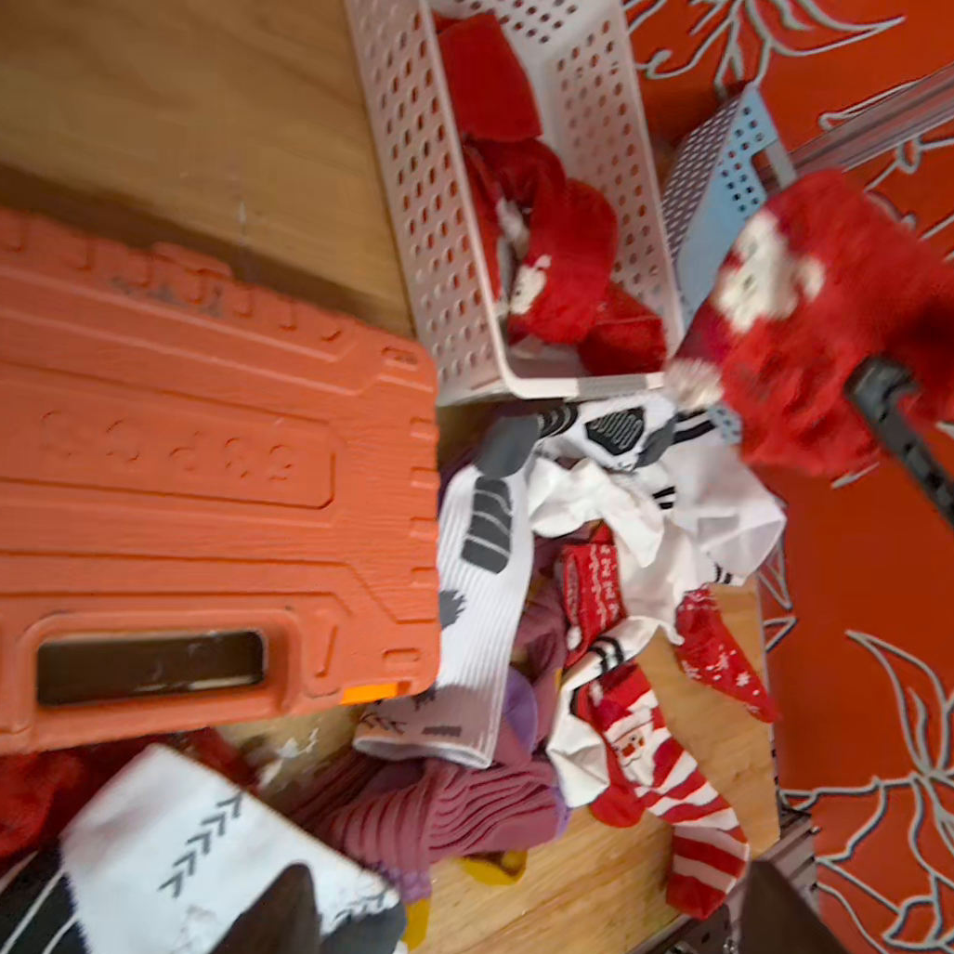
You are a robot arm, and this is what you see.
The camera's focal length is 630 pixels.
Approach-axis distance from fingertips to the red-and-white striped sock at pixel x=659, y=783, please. That'd be 29.8 cm.
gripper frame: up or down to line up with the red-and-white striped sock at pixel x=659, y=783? It's down.
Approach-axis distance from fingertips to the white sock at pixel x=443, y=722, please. That'd be 21.8 cm.
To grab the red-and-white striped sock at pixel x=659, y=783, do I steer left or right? Hmm, right.
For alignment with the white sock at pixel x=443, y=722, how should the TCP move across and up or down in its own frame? Shift 4.7 cm left and 16.6 cm down.
